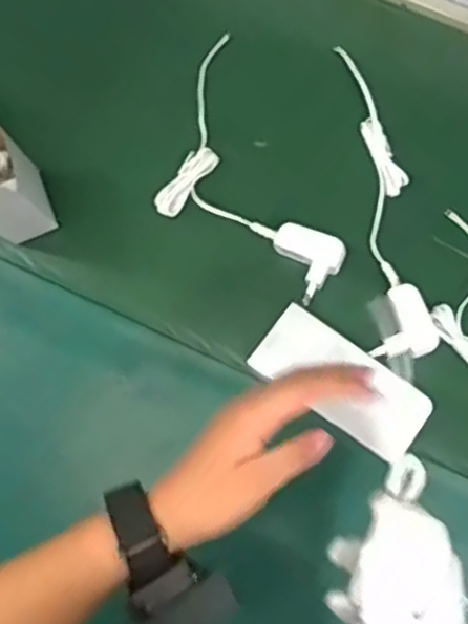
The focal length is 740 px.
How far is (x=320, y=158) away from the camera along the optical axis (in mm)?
679

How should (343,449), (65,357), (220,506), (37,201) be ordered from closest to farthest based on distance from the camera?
(220,506) → (343,449) → (65,357) → (37,201)

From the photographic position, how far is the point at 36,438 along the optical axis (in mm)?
657

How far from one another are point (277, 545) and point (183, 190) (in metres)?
0.322

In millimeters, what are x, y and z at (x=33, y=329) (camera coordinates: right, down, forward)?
(-176, 15, 682)

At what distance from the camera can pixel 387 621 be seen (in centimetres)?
37.9

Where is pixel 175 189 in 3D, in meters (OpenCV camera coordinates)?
(-0.052, -0.114, 0.685)

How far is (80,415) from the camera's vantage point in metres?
0.655

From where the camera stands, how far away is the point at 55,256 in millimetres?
696

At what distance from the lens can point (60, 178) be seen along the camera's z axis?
2.333ft

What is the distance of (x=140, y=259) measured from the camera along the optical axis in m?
0.681

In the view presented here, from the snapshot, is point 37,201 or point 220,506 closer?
point 220,506

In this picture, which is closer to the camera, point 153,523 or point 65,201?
point 153,523

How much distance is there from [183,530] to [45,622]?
0.083 m

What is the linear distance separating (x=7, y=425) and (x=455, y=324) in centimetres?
39.4

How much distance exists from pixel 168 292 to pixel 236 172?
130mm

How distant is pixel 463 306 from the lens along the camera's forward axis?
2.038ft

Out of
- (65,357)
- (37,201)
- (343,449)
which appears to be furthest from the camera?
(37,201)

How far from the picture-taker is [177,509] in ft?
1.401

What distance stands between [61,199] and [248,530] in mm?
344

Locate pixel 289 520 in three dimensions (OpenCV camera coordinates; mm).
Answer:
(47, 170, 609)

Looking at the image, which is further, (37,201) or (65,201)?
(37,201)

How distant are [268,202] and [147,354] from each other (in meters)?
0.175
